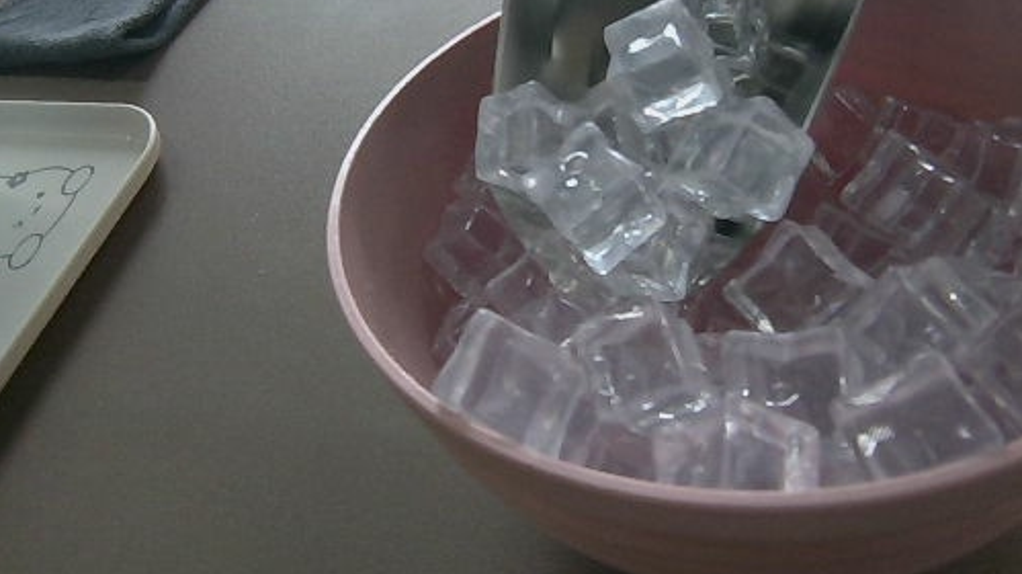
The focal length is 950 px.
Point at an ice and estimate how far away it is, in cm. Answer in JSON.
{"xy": [506, 376], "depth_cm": 20.5}
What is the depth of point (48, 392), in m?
0.35
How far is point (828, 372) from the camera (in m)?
0.20
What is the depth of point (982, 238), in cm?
24.3
